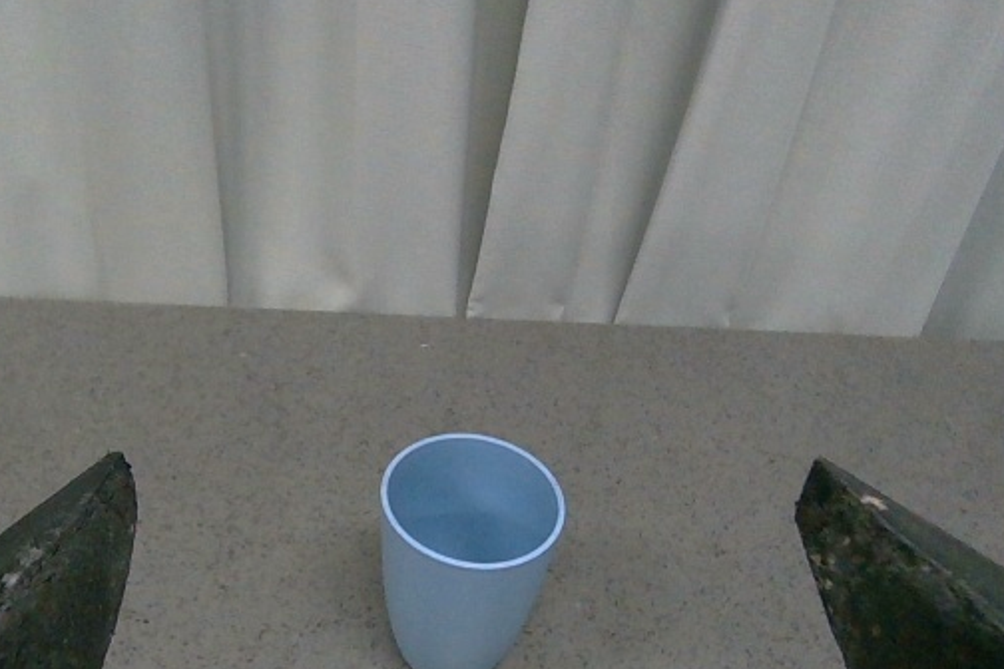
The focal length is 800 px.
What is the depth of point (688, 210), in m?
0.606
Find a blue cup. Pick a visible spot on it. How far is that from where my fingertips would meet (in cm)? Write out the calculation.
Where the fingertips would meet: pixel (468, 482), depth ≈ 10.2 cm
Blue cup: pixel (471, 504), depth ≈ 39.1 cm
Ahead = object depth - fingertip depth = 39.1 - 10.2 = 28.9 cm
Right of the fingertips ≈ 3.1 cm
Down from the fingertips ≈ 6.3 cm
Distance = √(ahead² + right² + down²) = √(28.9² + 3.1² + 6.3²) = 29.7 cm
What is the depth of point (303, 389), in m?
0.570
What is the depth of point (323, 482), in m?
0.492
